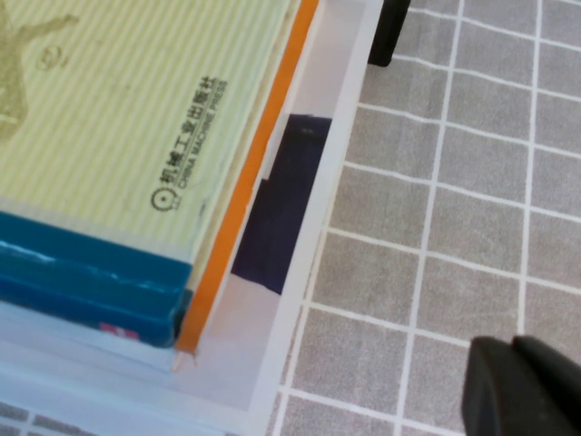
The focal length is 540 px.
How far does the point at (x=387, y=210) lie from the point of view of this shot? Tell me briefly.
From the viewpoint of this photo, the point at (x=387, y=210) is 265 mm away.
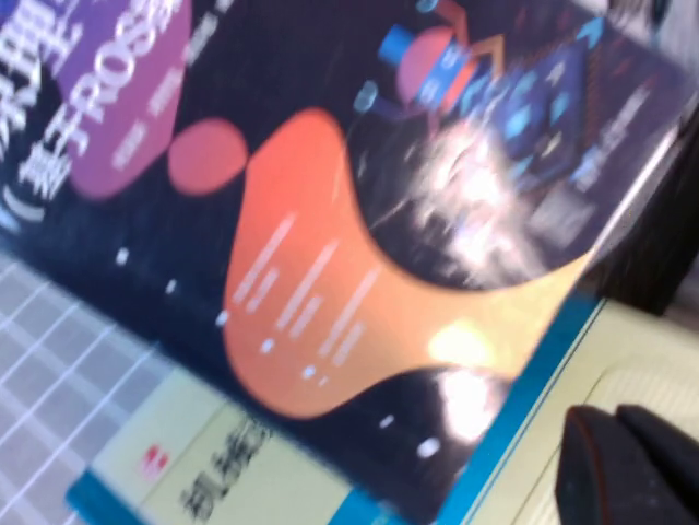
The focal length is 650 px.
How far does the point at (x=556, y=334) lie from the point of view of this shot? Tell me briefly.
From the viewpoint of this photo, the point at (x=556, y=334) is 270 mm away.
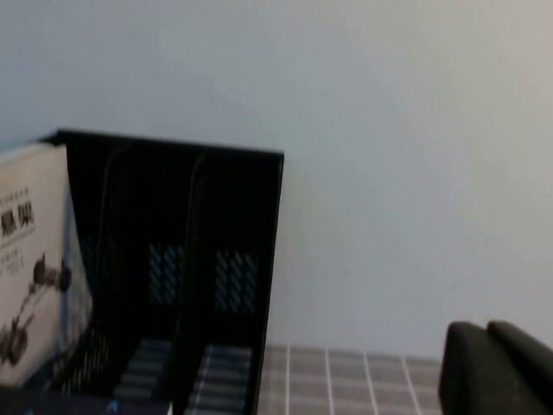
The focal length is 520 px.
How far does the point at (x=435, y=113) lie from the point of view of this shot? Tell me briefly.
From the viewpoint of this photo, the point at (x=435, y=113) is 540 mm away.
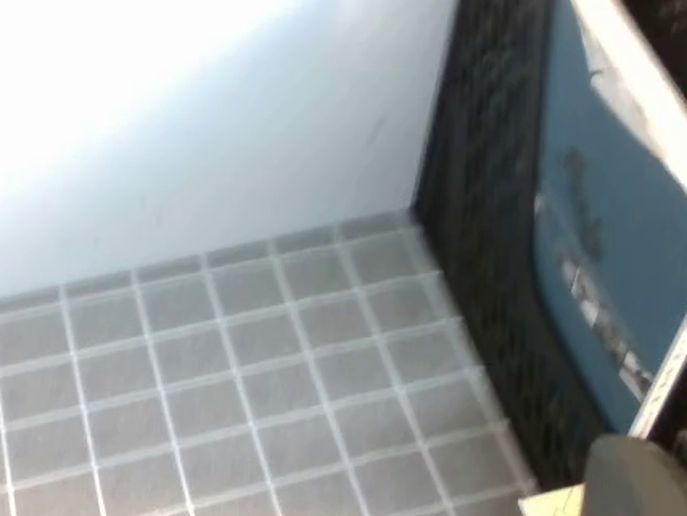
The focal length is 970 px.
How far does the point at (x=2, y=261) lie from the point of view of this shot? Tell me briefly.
From the viewpoint of this photo, the point at (x=2, y=261) is 622 mm away.
